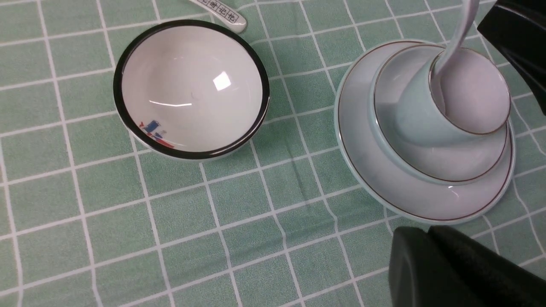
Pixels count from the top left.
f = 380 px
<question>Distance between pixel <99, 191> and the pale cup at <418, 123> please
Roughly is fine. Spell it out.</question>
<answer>twenty-six centimetres</answer>
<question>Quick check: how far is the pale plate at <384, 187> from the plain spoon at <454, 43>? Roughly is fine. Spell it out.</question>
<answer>thirteen centimetres</answer>
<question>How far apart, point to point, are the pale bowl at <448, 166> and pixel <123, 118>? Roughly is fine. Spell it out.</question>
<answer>twenty-eight centimetres</answer>
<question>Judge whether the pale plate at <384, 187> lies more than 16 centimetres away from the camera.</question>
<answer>yep</answer>
